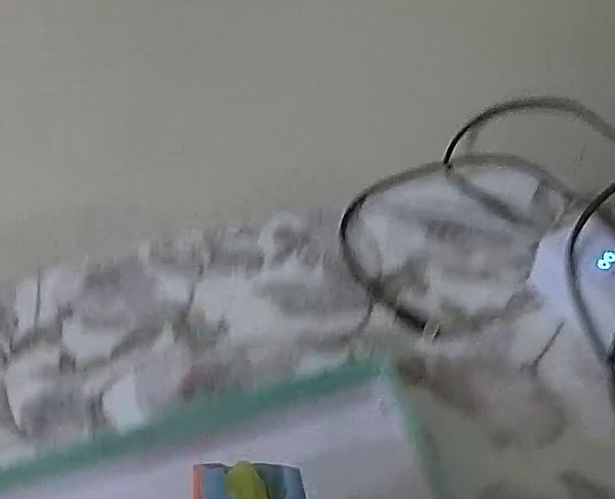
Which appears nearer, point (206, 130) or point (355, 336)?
point (355, 336)

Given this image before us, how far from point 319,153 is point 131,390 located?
0.694ft

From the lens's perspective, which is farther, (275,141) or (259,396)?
(275,141)

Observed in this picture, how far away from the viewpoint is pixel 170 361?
281mm

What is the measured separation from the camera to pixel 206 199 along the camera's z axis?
399mm

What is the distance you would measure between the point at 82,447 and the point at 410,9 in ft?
1.043

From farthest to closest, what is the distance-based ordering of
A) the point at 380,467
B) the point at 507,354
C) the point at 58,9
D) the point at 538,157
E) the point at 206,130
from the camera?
the point at 538,157 → the point at 206,130 → the point at 58,9 → the point at 507,354 → the point at 380,467

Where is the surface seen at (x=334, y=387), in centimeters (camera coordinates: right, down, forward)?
(1.2, 5.8, 23.6)

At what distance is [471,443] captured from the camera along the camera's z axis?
229 mm

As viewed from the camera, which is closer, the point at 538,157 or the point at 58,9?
the point at 58,9

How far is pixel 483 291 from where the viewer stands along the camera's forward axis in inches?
11.79

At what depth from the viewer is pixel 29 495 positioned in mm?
218

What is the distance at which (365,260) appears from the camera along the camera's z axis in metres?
0.327

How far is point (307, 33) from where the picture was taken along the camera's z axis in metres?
0.344

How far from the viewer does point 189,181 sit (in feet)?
1.277

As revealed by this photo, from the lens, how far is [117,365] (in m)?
0.286

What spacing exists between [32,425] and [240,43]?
0.845 feet

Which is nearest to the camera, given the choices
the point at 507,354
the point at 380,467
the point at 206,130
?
the point at 380,467

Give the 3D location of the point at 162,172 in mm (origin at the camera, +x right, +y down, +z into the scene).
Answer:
(-97, -56, 382)

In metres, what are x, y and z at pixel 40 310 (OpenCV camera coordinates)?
(-0.170, 0.033, 0.333)

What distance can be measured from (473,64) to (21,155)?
0.311 m

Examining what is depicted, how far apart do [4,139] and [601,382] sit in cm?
38.5
